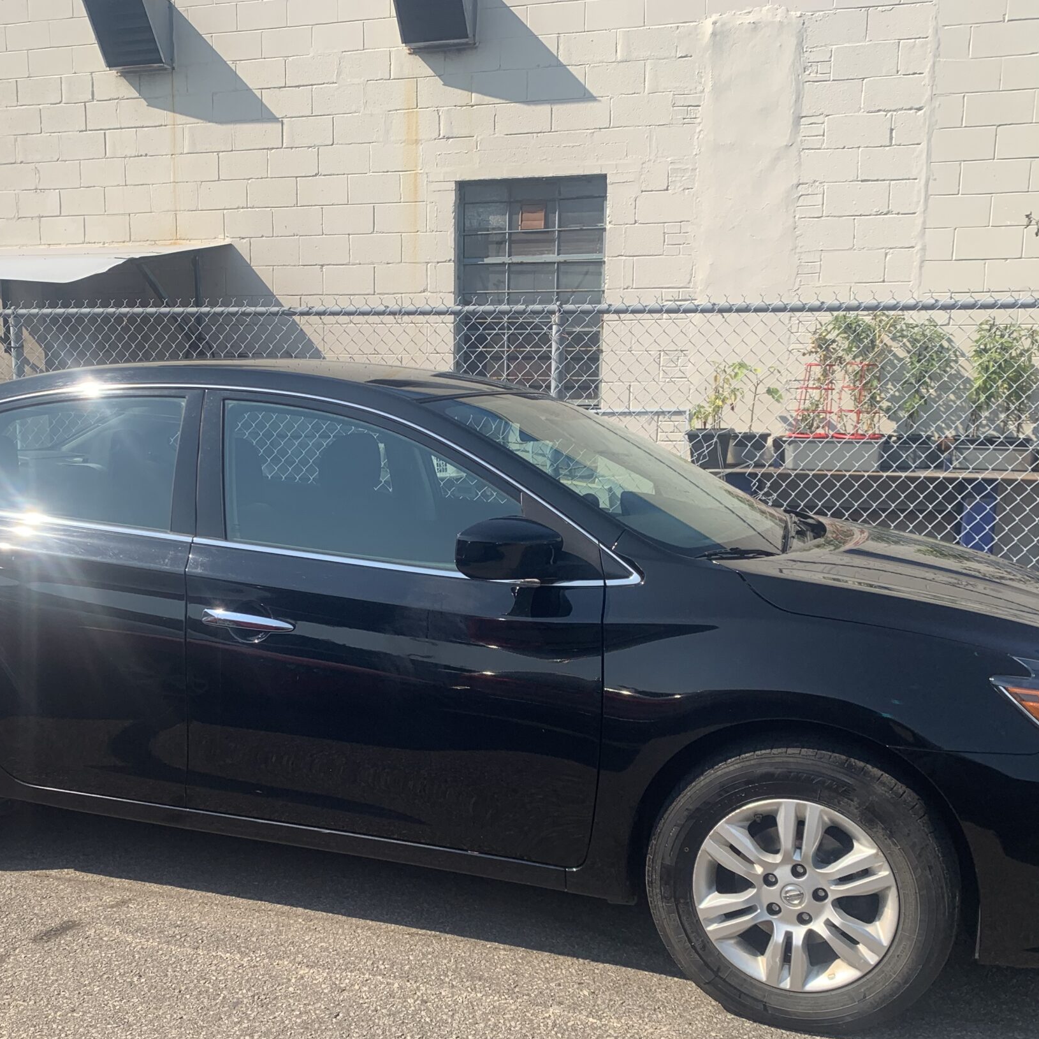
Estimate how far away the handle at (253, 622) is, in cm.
312.2
